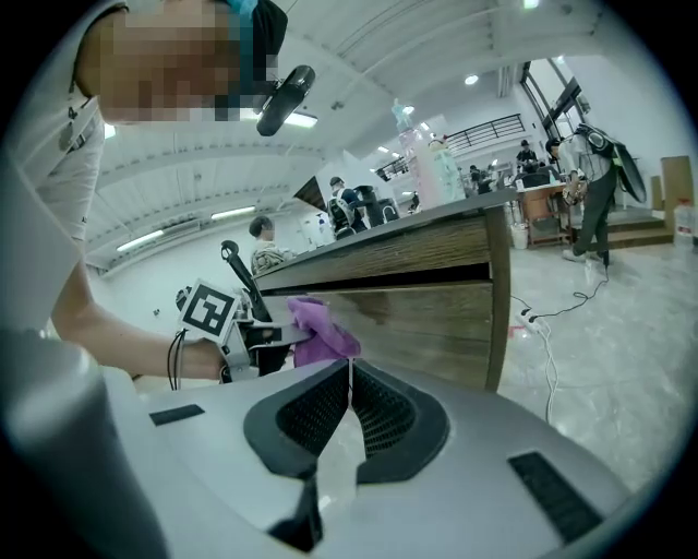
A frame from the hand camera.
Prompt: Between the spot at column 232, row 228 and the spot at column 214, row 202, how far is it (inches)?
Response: about 52.7 in

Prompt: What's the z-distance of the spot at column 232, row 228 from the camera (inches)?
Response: about 166.6 in

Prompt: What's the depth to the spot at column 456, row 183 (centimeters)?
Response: about 38.1 cm

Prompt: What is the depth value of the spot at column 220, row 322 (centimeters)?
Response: about 16.4 cm

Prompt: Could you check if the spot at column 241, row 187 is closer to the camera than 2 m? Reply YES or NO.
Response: NO

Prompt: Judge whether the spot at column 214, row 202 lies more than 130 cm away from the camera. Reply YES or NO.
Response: YES

